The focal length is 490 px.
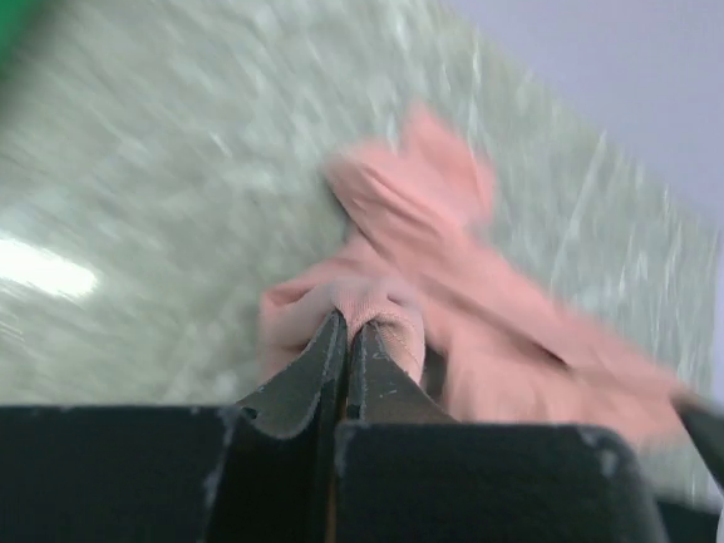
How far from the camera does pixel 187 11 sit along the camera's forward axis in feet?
1.242

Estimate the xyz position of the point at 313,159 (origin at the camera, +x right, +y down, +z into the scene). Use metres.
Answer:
(-0.042, -0.095, 0.419)

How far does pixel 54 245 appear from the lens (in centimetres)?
31.4

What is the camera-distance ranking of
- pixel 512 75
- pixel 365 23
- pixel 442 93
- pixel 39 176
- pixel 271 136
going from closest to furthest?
pixel 39 176 → pixel 271 136 → pixel 365 23 → pixel 442 93 → pixel 512 75

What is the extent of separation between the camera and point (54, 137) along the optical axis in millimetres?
321

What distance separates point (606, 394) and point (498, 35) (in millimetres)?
399

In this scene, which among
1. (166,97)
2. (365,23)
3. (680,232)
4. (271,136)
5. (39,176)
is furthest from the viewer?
(680,232)

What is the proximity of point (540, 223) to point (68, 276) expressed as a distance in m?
0.471

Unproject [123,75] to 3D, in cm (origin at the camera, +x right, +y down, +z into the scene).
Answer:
(-16.9, -13.9, 34.8)

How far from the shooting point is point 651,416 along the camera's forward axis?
1.266 ft

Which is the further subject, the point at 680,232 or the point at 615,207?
the point at 680,232

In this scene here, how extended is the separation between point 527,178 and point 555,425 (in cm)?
57.4

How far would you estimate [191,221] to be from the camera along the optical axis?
14.17 inches

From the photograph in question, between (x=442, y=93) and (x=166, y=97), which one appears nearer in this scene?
(x=166, y=97)

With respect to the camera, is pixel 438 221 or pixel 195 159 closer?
pixel 195 159

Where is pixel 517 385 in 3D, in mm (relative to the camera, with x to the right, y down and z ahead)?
(124, 91, 388)

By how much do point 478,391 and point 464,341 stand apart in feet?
0.136

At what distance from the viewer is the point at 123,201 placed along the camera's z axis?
1.109 ft

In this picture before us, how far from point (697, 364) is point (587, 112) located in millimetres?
416

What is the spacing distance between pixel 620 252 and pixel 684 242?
185 mm

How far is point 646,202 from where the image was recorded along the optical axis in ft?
2.301

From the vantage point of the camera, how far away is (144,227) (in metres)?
0.343

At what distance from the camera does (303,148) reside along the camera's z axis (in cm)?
41.6
